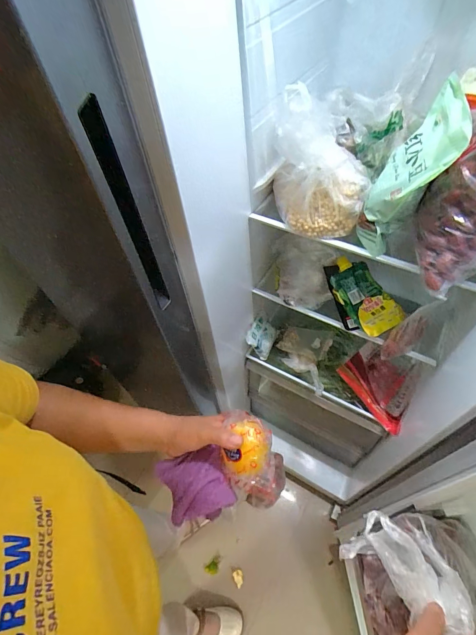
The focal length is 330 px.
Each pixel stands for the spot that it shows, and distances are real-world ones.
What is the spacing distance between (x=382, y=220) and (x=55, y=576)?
0.529 meters

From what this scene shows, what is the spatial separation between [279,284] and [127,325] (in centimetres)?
50.6

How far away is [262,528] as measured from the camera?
116.8 cm

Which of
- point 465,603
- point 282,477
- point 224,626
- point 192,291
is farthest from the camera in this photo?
point 224,626

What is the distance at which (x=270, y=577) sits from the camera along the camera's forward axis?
1062 millimetres

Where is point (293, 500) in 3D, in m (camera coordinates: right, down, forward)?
(0.197, 0.656, 1.193)

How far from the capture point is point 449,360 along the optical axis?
1.962ft

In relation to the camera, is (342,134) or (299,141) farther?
(342,134)

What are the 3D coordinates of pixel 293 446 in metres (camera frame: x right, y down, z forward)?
(0.200, 0.465, 1.200)

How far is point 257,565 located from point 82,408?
99.4 cm

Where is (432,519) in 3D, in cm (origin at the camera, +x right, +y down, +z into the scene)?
(26.1, 27.2, 44.9)

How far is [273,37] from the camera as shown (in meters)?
0.456

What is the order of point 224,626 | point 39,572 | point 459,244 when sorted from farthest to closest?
1. point 224,626
2. point 459,244
3. point 39,572

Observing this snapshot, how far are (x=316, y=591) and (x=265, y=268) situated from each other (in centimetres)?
99.8

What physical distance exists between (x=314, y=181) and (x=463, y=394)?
468 mm

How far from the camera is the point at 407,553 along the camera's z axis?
397 millimetres

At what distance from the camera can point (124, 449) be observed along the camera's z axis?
0.438 meters

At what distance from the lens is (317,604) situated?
1.003 metres

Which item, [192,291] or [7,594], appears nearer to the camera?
[7,594]

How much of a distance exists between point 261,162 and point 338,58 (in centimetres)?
23.8

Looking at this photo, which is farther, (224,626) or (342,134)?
(224,626)

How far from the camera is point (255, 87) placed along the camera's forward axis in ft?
1.546

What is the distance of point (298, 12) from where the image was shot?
1.540 ft
